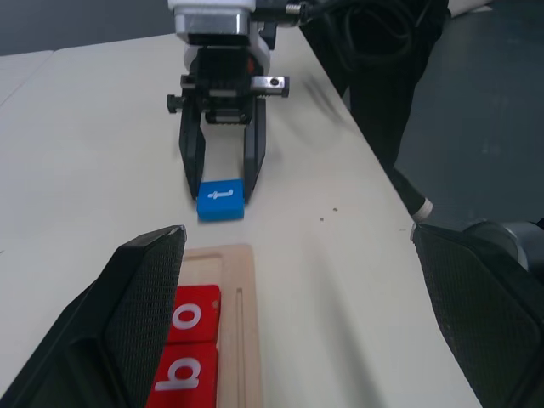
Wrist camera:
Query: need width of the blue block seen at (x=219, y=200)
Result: Looks like 31 mm.
